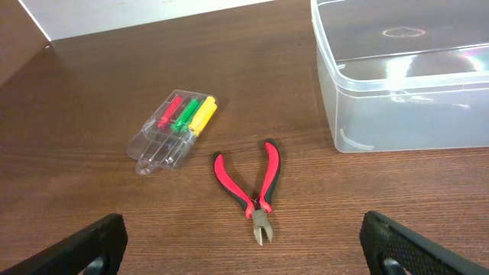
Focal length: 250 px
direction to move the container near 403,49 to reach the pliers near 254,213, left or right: left
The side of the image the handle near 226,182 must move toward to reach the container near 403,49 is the right.
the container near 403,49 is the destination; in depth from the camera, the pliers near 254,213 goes farther
